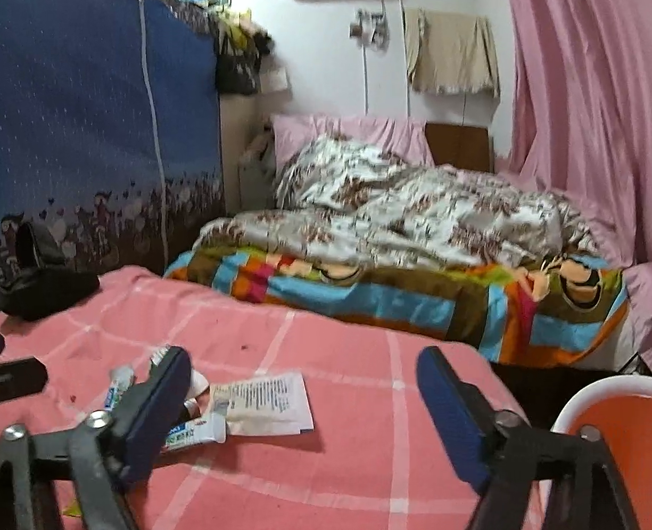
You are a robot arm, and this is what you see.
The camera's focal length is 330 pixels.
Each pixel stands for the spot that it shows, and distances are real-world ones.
Operator: Distance between point (253, 50) and point (526, 187) please
Robot: 2.115 metres
Operator: Which is farther away in this picture, point (399, 33) or point (256, 250)?
Robot: point (399, 33)
Operator: In this image, which is closer: point (526, 187) or point (249, 386)?
Robot: point (249, 386)
Operator: Next: depth of point (253, 50) minus depth of point (534, 411).
Robot: 1.536 metres
